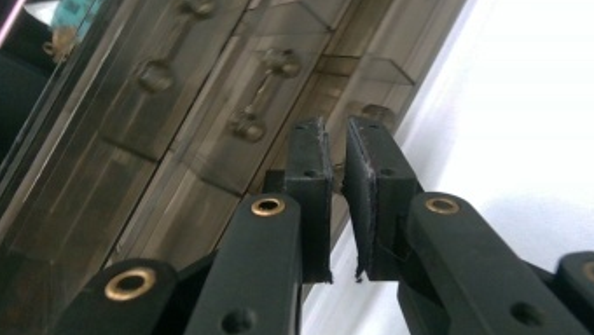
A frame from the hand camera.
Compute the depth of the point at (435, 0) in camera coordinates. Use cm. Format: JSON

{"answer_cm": 16.4}

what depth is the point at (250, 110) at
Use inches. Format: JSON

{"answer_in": 5.3}

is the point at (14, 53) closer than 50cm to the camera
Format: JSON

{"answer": false}

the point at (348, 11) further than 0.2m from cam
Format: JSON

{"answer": false}

